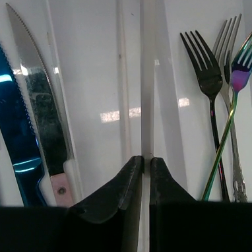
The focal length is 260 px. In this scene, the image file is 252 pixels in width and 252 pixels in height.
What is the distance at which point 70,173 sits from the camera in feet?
0.654

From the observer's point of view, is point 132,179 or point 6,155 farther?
point 6,155

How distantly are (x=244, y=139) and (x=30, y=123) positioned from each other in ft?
0.638

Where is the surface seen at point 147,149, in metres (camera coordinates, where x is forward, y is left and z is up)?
(0.139, -0.012, -0.013)

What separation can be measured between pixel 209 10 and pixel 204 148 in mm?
124

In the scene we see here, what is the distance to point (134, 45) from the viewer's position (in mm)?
209

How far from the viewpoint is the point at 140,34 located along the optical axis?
209 millimetres

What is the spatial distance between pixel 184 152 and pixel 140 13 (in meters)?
0.122

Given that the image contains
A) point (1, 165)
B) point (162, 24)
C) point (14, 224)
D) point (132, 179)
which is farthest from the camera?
point (162, 24)

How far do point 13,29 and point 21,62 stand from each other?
0.073ft

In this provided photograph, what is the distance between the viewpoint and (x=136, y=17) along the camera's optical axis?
0.209 metres

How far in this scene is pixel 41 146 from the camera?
0.631 feet

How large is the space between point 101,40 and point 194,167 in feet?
0.439

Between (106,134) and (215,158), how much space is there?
0.105 meters

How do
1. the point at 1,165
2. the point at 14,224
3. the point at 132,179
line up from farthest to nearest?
the point at 1,165
the point at 132,179
the point at 14,224

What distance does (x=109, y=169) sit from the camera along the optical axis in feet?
0.688

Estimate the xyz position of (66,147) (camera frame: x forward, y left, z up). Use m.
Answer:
(0.196, 0.043, -0.016)

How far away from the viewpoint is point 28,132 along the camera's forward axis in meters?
0.187

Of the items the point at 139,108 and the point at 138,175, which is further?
the point at 139,108

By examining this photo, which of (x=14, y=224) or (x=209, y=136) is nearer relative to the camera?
(x=14, y=224)

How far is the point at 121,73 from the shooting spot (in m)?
0.208

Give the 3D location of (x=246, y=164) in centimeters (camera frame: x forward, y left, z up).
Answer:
(25.0, -12.3, -3.9)

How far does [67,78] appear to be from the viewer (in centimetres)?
19.6
